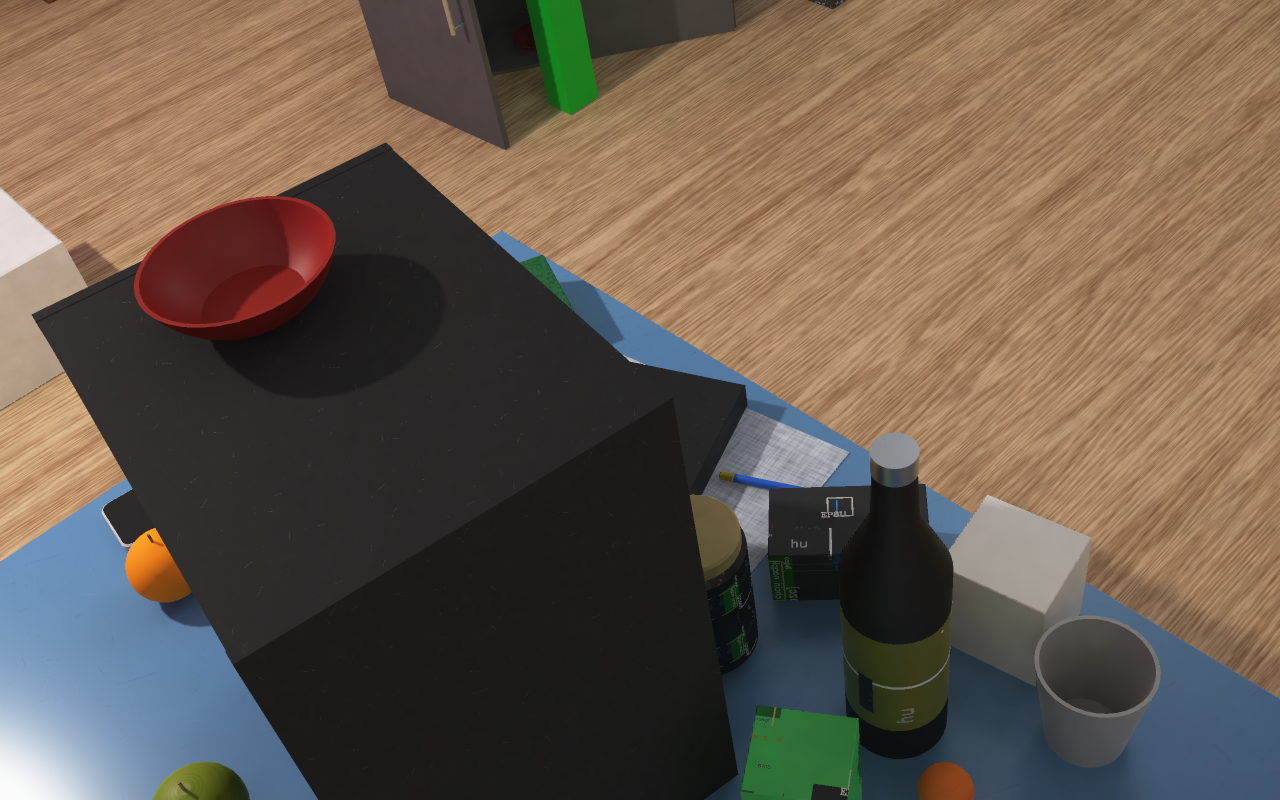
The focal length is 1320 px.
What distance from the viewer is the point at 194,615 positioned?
1.183 meters

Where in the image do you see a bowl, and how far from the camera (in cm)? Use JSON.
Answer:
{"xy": [237, 268], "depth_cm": 84.4}

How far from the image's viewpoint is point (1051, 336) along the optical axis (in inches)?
84.18

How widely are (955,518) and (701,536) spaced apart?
0.898 feet

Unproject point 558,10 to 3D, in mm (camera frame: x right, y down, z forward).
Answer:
(-163, -777, 2640)

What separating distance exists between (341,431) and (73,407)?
6.000ft

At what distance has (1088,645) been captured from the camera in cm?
96.4

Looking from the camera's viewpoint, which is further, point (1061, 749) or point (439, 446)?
point (1061, 749)

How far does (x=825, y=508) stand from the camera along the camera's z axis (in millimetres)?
1088

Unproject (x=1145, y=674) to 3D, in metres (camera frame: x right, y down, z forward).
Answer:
(0.356, 0.193, 0.932)

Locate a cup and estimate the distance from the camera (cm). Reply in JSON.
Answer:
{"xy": [1094, 683], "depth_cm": 98.6}

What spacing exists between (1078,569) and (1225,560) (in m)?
0.932

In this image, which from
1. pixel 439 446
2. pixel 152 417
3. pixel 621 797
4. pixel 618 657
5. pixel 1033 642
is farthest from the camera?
pixel 1033 642

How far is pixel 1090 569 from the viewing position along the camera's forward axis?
181.3 centimetres

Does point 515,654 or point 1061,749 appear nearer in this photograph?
point 515,654

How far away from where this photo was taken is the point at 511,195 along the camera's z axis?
8.610 ft

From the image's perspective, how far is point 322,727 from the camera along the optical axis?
0.692 metres

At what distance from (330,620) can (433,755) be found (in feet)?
0.489

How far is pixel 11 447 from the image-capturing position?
230.3 centimetres
